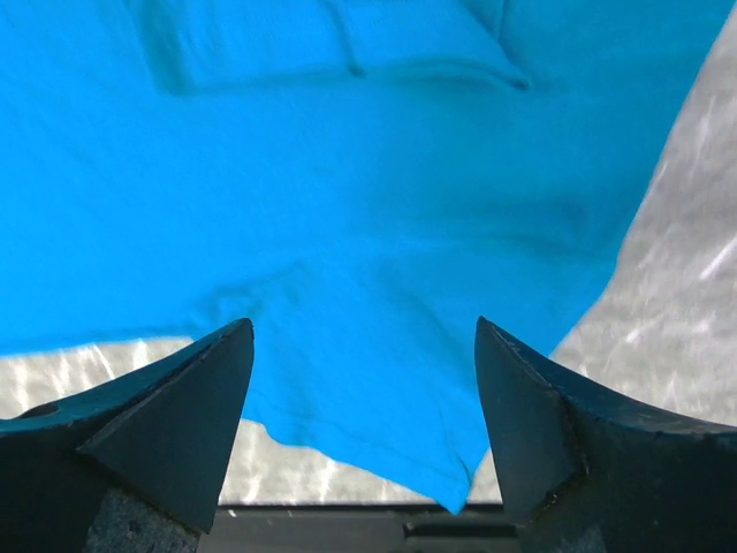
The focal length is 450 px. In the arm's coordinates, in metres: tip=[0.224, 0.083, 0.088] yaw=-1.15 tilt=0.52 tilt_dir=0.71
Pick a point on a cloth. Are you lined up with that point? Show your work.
Cloth: pixel (357, 175)
Going straight down, the gripper lands at: (394, 252)
Gap right in the picture: about -0.018 m
Gap up in the picture: about 0.036 m
Picture right, in the arm's axes = (cos(yaw), sin(yaw)) = (cos(-1.15), sin(-1.15)) = (0.408, -0.913)
Picture up, in the arm's axes = (-sin(yaw), cos(yaw)) = (0.913, 0.408)
Move = gap right * picture right + gap up * picture up = -0.018 * (0.408, -0.913) + 0.036 * (0.913, 0.408) = (0.026, 0.031) m
New position = tip + move = (0.224, 0.083) + (0.026, 0.031) = (0.250, 0.114) m
Length of the move = sqrt(0.026^2 + 0.031^2) = 0.040 m
Lined up (within 0.02 m)? 0.040 >= 0.02, so no
